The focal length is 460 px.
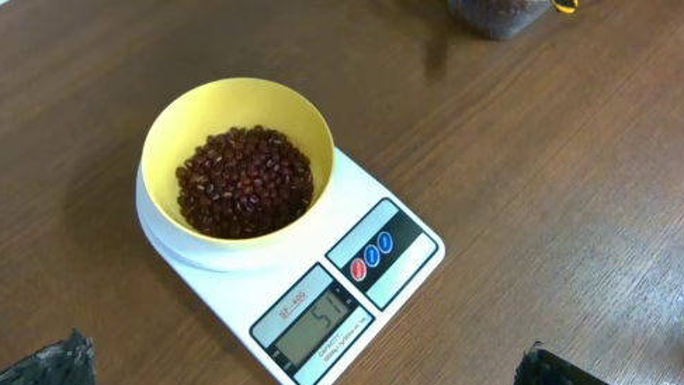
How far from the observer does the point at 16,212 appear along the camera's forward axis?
338 millimetres

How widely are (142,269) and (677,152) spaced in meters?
0.462

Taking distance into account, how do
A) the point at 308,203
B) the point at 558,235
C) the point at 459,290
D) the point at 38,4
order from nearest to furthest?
the point at 308,203 → the point at 459,290 → the point at 558,235 → the point at 38,4

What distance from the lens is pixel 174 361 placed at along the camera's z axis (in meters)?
0.298

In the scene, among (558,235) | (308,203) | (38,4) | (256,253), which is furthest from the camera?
(38,4)

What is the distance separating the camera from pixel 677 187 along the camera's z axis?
0.403 metres

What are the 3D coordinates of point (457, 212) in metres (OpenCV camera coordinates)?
(0.092, 0.017, 0.372)

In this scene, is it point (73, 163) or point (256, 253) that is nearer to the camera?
point (256, 253)

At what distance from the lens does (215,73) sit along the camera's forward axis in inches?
16.53

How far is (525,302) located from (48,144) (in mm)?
404

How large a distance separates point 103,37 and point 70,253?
224mm

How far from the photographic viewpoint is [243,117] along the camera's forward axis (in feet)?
1.080

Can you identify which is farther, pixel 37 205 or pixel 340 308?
pixel 37 205

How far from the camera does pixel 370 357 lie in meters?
0.312

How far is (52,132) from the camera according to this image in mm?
375

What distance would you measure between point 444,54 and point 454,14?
0.182 feet

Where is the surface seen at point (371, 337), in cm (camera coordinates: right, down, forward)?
(1.9, 9.8, 30.5)

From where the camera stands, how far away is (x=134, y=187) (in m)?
0.357

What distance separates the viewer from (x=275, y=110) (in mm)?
324

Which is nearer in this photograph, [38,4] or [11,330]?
[11,330]

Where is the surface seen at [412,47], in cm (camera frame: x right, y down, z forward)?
(6.8, -14.1, 45.5)

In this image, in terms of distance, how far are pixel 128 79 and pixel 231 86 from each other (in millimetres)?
159

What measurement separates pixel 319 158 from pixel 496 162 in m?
0.171
